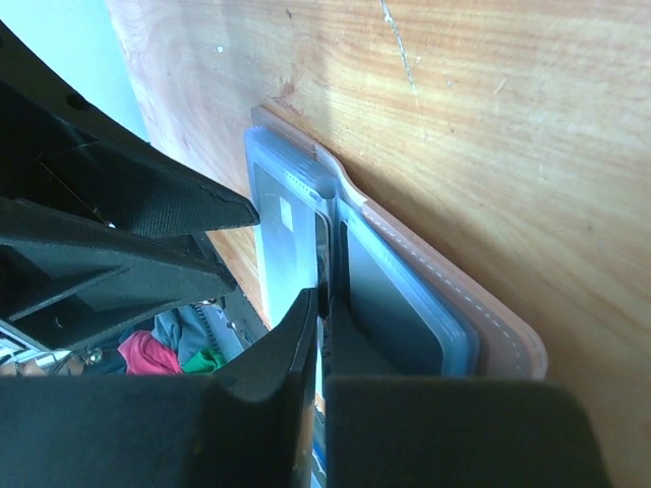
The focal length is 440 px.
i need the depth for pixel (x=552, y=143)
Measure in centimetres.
Around 6.9 centimetres.

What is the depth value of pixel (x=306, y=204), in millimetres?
The depth is 146 millimetres.

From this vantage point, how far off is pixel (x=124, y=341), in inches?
37.1 inches.

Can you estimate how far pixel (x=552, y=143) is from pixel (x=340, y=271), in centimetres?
The distance is about 8.7 centimetres.

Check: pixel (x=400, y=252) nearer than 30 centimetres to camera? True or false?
True

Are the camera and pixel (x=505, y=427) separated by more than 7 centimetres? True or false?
False

